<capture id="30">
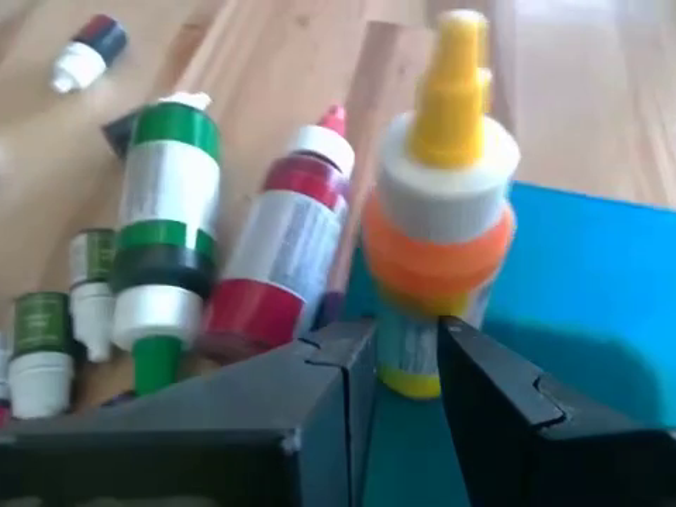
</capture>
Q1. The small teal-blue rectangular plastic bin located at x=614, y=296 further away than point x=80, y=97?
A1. No.

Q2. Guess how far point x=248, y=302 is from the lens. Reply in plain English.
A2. Point x=248, y=302 is at a depth of 141 millimetres.

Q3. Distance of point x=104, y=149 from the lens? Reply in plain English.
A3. The camera sees point x=104, y=149 at a depth of 216 millimetres.

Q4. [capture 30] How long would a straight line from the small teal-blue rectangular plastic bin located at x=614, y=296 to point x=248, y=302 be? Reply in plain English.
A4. The 3D distance between the small teal-blue rectangular plastic bin located at x=614, y=296 and point x=248, y=302 comes to 138 millimetres.

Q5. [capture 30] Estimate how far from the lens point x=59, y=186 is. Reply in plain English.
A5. Point x=59, y=186 appears at a camera distance of 205 millimetres.

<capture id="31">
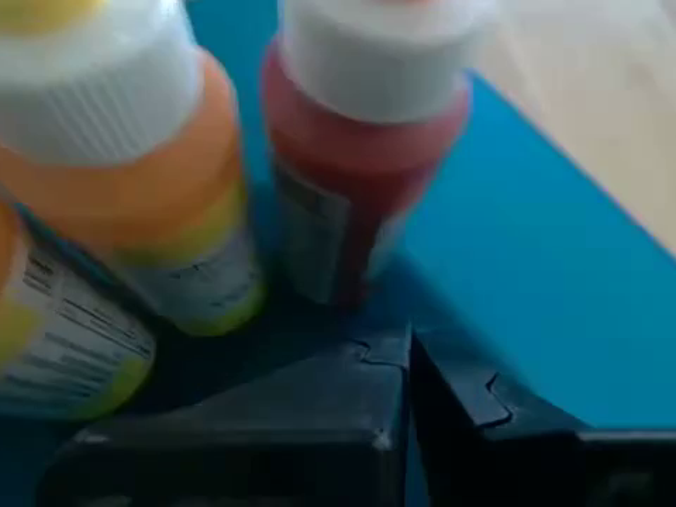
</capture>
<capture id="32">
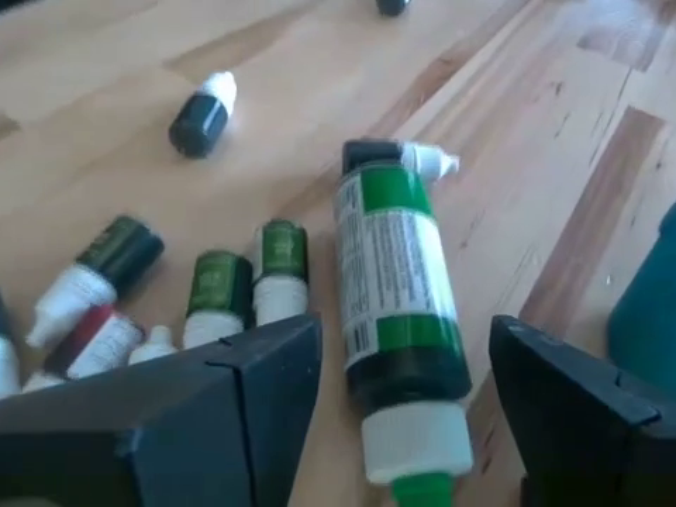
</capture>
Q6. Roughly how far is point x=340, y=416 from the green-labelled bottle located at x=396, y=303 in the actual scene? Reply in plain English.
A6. Point x=340, y=416 and the green-labelled bottle located at x=396, y=303 are 40 millimetres apart.

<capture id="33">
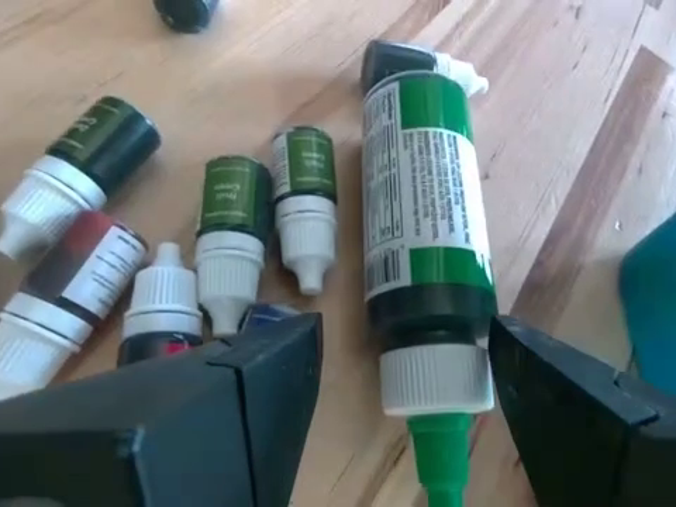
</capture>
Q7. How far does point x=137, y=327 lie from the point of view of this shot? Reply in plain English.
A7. Point x=137, y=327 appears at a camera distance of 105 millimetres.

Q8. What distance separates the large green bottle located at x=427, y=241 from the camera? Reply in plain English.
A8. Along the camera's viewing axis, the large green bottle located at x=427, y=241 is 112 millimetres out.

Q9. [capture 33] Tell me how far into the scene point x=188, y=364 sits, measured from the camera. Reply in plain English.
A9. The depth at point x=188, y=364 is 66 millimetres.

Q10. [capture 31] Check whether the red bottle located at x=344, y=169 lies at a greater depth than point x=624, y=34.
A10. No.

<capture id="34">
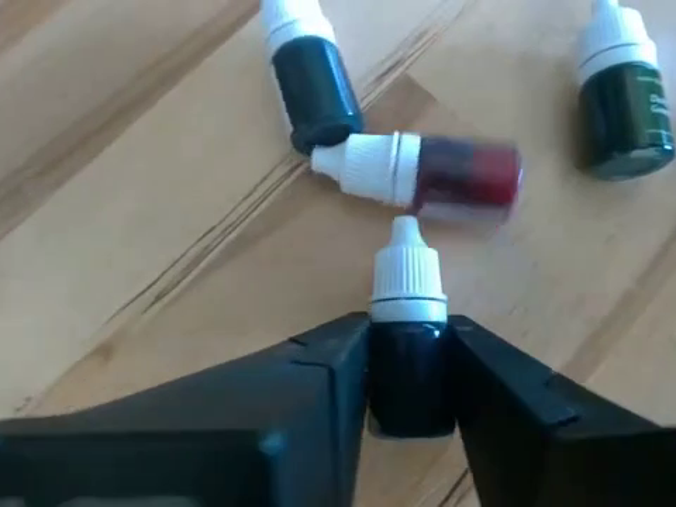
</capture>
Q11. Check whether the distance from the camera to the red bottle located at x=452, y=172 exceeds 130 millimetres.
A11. No.

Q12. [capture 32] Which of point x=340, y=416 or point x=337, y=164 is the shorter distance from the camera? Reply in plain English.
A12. From the camera's viewpoint, the closer of point x=340, y=416 and point x=337, y=164 is point x=340, y=416.

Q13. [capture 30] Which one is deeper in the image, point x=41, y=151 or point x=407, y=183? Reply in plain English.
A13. In terms of distance to the camera, between point x=407, y=183 and point x=41, y=151 the larger belongs to point x=41, y=151.

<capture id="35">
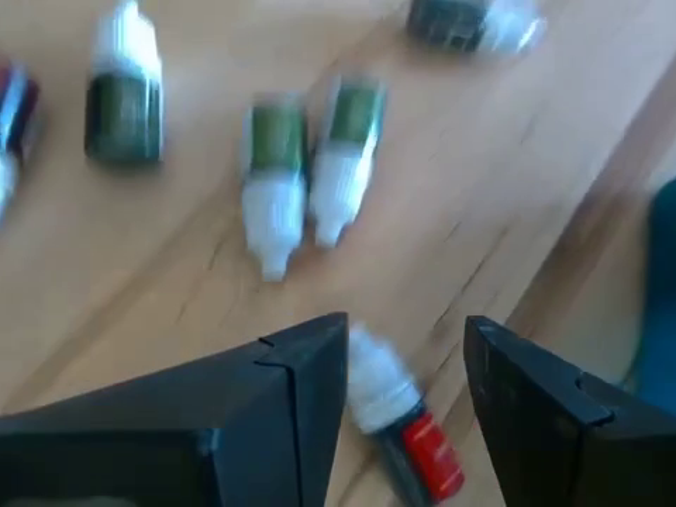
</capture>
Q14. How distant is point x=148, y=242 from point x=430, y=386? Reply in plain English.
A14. The actual distance between point x=430, y=386 and point x=148, y=242 is close to 90 millimetres.

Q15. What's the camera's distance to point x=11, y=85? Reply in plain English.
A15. Looking through the camera, point x=11, y=85 is about 120 millimetres away.

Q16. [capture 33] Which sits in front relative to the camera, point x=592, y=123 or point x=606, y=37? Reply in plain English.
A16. Of point x=592, y=123 and point x=606, y=37, the lower depth value goes to point x=592, y=123.

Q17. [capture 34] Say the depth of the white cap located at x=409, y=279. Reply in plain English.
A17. The z-distance from the camera to the white cap located at x=409, y=279 is 93 millimetres.

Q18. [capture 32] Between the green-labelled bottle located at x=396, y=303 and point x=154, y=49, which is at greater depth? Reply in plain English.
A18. Depth comparison of the green-labelled bottle located at x=396, y=303 and point x=154, y=49: the farther is point x=154, y=49.

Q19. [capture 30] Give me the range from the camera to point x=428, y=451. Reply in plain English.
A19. Point x=428, y=451 has a depth from the camera of 140 millimetres.

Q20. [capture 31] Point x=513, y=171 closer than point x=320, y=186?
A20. No.

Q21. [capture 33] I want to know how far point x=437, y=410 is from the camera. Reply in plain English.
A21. Point x=437, y=410 has a depth from the camera of 101 millimetres.

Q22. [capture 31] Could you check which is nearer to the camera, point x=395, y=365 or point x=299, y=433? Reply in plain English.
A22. Measured from the camera, the closer of point x=395, y=365 and point x=299, y=433 is point x=299, y=433.

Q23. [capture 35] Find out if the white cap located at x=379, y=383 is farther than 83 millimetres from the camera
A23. Yes.

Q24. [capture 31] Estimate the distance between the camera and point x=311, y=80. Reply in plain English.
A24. The z-distance from the camera to point x=311, y=80 is 62 millimetres.

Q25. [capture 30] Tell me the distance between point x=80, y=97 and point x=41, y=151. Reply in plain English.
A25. From point x=80, y=97 to point x=41, y=151 it is 36 millimetres.

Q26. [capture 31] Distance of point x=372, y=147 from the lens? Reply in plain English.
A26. Point x=372, y=147 is at a depth of 66 millimetres.

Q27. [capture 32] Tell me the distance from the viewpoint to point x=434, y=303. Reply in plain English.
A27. Seen from the camera, point x=434, y=303 lies at a depth of 126 millimetres.

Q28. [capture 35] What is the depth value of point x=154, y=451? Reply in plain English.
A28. From the lens, point x=154, y=451 is about 36 millimetres away.

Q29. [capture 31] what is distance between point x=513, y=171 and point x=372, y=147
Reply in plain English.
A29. Taking depth into account, point x=513, y=171 and point x=372, y=147 are 108 millimetres apart.

